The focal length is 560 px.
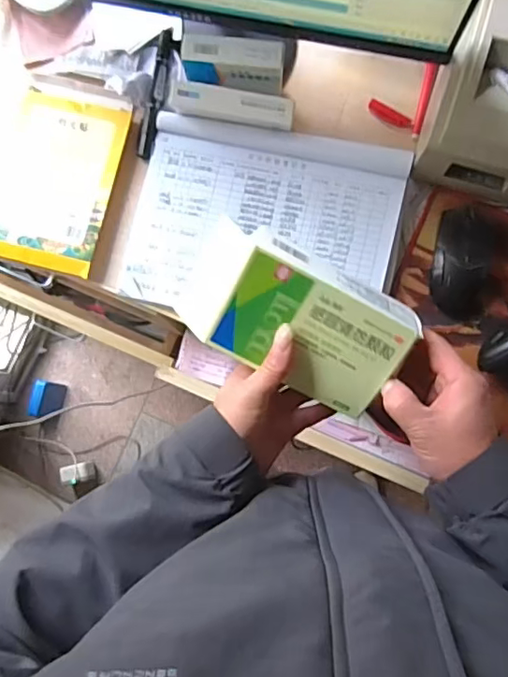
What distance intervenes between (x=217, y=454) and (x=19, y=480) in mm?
1033

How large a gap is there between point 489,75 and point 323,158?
0.179 m

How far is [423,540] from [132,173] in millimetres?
497

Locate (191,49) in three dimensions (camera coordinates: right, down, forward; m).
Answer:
(-0.064, -0.296, 0.577)

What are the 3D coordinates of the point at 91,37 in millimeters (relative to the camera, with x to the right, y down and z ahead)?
(-191, -354, 665)

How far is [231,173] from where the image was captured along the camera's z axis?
24.79 inches

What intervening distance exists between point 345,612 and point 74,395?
127.3cm

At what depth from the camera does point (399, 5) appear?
0.502 metres

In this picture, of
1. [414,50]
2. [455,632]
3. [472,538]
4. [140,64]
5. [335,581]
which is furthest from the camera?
[140,64]

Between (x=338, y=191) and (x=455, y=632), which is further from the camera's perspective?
(x=338, y=191)

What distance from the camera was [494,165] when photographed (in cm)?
55.9

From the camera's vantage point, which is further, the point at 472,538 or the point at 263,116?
the point at 263,116

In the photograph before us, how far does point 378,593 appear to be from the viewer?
0.275m

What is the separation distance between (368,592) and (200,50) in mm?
530

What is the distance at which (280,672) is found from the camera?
0.745 feet

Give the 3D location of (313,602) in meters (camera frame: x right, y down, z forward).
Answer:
(0.028, 0.124, 0.264)

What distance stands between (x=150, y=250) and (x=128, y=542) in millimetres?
345

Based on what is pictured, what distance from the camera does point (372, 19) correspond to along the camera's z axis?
525 mm

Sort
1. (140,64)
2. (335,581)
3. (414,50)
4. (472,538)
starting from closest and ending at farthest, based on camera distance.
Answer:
(335,581), (472,538), (414,50), (140,64)

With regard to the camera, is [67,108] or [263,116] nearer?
[263,116]

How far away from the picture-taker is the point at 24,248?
0.627 meters

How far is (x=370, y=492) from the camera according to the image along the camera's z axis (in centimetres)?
45.5

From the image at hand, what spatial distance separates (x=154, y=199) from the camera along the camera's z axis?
63.6cm
